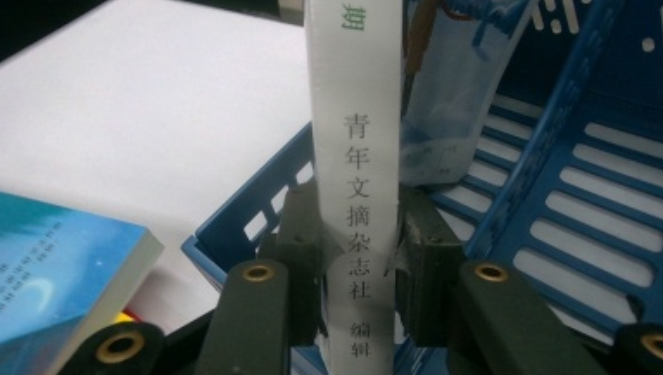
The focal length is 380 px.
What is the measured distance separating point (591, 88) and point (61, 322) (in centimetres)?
34.3

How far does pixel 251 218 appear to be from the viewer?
0.521 feet

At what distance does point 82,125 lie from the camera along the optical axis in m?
0.341

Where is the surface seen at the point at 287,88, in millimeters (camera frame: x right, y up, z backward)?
(-40, 88, -333)

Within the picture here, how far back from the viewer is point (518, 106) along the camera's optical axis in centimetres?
28.7

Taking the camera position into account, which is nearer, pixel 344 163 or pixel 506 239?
pixel 344 163

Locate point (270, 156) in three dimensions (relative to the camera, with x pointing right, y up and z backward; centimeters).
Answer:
(-4.7, 2.4, -28.5)

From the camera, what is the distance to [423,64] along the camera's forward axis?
17.3 cm

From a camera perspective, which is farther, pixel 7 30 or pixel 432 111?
pixel 7 30

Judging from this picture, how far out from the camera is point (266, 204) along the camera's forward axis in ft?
0.539

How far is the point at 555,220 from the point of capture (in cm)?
22.1

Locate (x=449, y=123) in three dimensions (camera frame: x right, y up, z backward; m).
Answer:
(0.063, 0.034, -0.204)

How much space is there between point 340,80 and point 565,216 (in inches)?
7.88

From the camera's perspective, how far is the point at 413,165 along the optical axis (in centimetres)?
22.0

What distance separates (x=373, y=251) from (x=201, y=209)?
0.201 metres

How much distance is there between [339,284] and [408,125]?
12.6cm

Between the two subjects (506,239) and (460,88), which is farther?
(506,239)

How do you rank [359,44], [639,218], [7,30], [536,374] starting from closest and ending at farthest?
[536,374] < [359,44] < [639,218] < [7,30]

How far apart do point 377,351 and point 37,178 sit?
33.8cm

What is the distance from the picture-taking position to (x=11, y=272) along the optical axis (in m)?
0.189

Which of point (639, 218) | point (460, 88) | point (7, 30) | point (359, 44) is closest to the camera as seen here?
point (359, 44)

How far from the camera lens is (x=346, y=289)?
89 millimetres

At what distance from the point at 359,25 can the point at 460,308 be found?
0.060m
